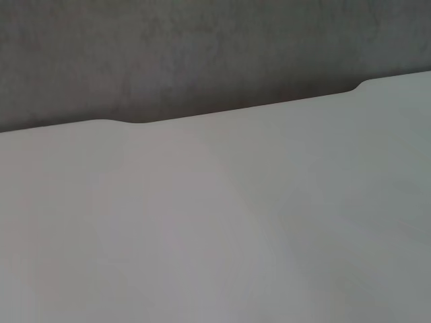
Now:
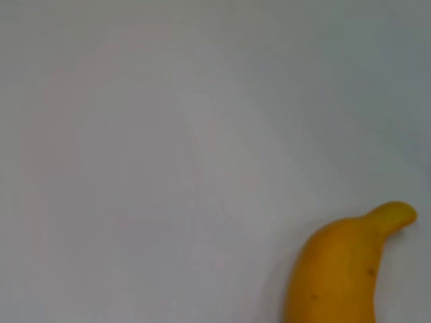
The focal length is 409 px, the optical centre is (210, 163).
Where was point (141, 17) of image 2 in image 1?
[178, 170]
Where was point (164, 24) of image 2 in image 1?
[196, 176]
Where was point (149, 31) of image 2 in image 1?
[184, 182]
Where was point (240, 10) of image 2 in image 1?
[256, 168]
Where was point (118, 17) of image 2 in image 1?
[160, 168]
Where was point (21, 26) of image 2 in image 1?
[83, 172]
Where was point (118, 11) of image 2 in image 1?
[160, 164]
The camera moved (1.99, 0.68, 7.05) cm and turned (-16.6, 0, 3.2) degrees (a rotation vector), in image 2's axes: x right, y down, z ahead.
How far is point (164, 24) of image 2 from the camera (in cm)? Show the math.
In image 1: (196, 176)
Lens distortion: small
With the camera's turn undone = (196, 176) rotated by (16.6, 0, -3.2) degrees = (193, 56)
Shift in y = 56 - 24 = 32 px
Pixels from centre = 56 - 163 = -107 px
Depth = (focal length · move down - pixels from centre · move ahead) / shift = (409 · 0.68 - (-107) · 7.05) / 32 = (278.12 - (-754.35)) / 32 = 1032.47 / 32 = 32.3 cm
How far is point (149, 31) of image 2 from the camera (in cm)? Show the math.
In image 1: (184, 182)
Lens distortion: small
With the camera's turn undone = (184, 182) rotated by (16.6, 0, -3.2) degrees = (181, 63)
Shift in x = 181 - 149 = 32 px
Pixels from centre = 181 - 210 = -29 px
Depth = (focal length · move right - pixels from centre · move ahead) / shift = (409 · 1.99 - (-29) · 7.05) / 32 = (813.91 - (-204.45)) / 32 = 1018.36 / 32 = 31.8 cm
